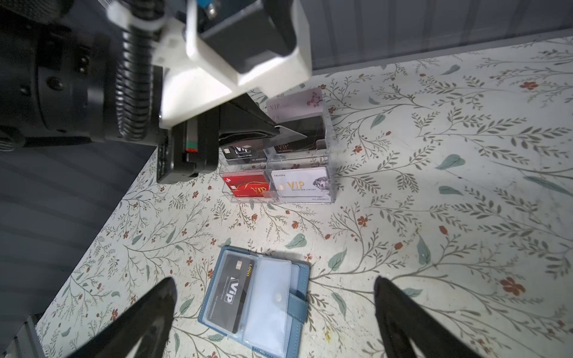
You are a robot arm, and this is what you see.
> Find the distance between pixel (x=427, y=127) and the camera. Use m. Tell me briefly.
It's roughly 0.296 metres from the lens.
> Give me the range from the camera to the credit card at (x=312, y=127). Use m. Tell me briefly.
About 0.278 metres from the camera.
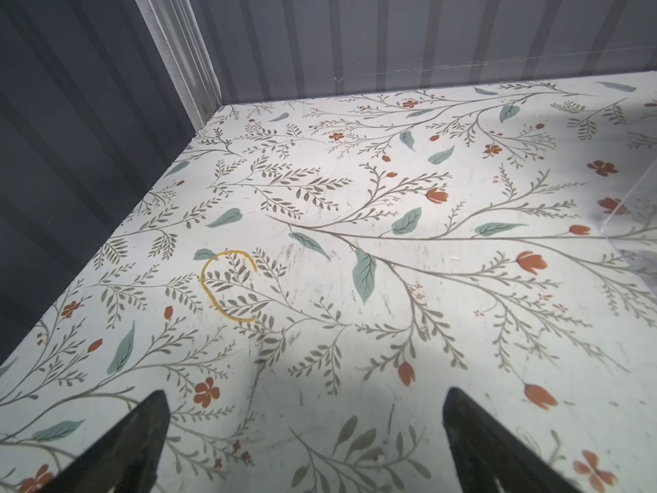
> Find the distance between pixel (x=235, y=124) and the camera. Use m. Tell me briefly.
It's roughly 0.347 metres from the lens.
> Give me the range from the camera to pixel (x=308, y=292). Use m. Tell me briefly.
About 0.181 metres from the camera.
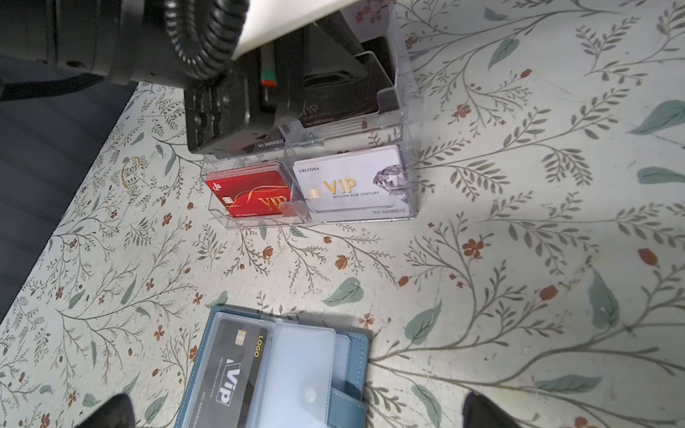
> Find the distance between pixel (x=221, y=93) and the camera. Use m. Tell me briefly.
It's roughly 0.140 metres from the lens.
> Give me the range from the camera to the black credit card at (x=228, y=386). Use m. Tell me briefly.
About 0.253 metres from the camera.
